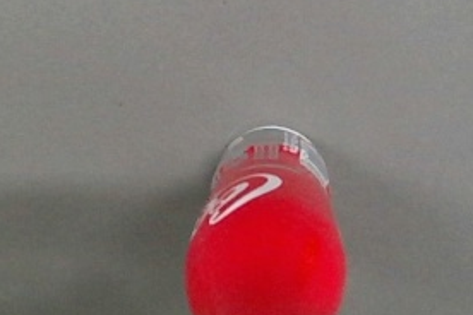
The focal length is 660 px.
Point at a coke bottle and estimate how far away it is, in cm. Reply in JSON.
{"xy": [263, 303], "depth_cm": 16.5}
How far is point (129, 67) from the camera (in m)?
0.31
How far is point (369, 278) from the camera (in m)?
0.33
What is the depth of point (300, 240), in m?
0.19
